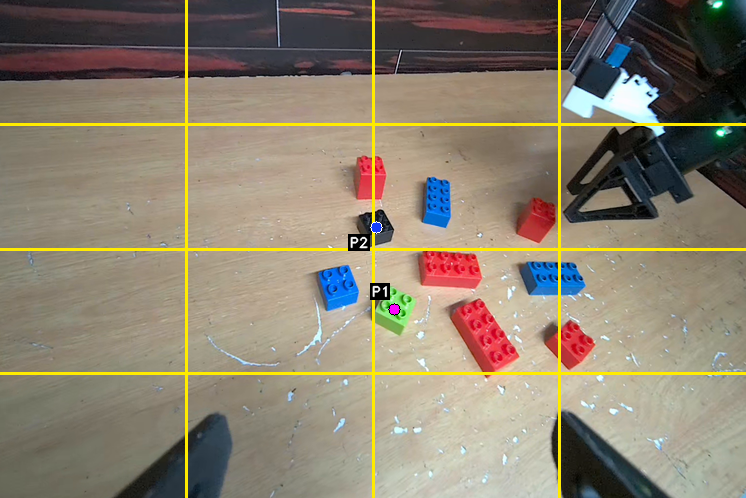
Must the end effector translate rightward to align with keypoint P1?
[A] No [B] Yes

[B] Yes

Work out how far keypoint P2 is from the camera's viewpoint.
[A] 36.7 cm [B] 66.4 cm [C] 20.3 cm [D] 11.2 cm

[A] 36.7 cm

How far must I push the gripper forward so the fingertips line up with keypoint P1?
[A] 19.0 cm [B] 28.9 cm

[A] 19.0 cm

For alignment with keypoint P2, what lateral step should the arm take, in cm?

Left by 0.5 cm.

